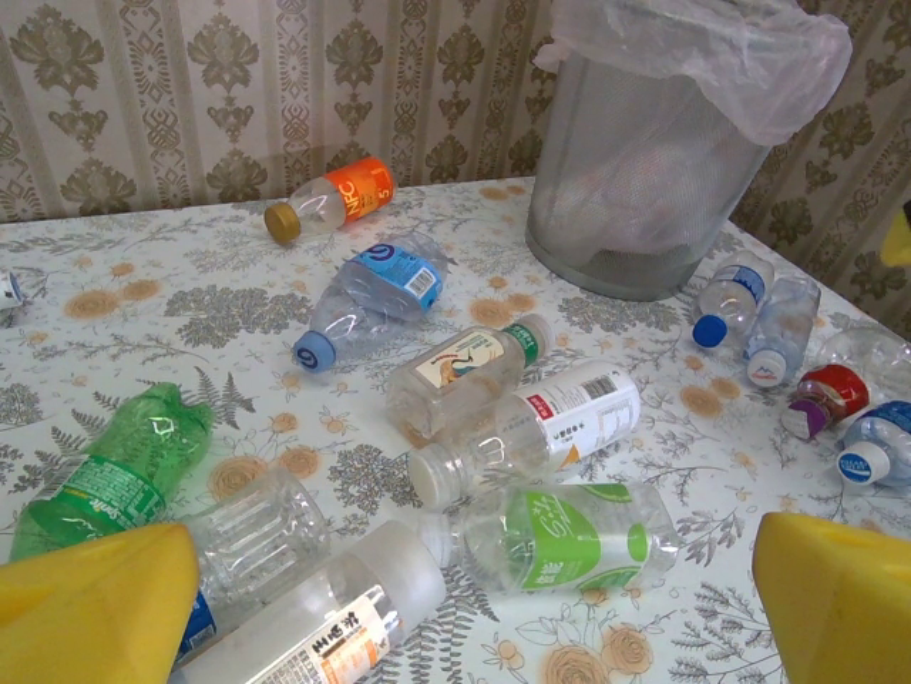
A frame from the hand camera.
If someone looked at this image through the back of the sheet, on which side of the green-label bottle at column 571, row 535 would they see the frosted-cap bottle at column 306, row 619, right or left?
[a] left
[b] right
[b] right
From the camera's view, which of the two is not the leftmost: the frosted-cap bottle at column 306, row 619 or the green-label bottle at column 571, row 535?
[a] the green-label bottle
[b] the frosted-cap bottle
[a] the green-label bottle
